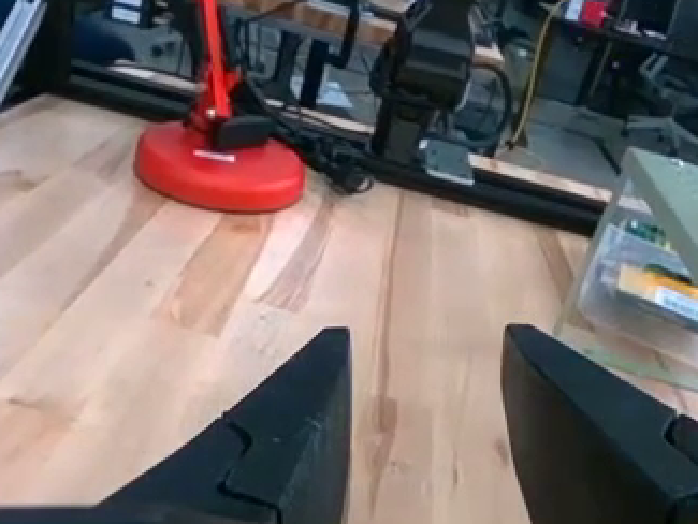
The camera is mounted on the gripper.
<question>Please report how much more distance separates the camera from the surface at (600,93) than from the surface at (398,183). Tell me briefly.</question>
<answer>Looks like 327.6 cm.</answer>
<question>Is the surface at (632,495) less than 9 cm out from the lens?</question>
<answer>Yes</answer>
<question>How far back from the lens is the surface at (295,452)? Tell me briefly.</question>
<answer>Somewhere near 6.8 cm.</answer>
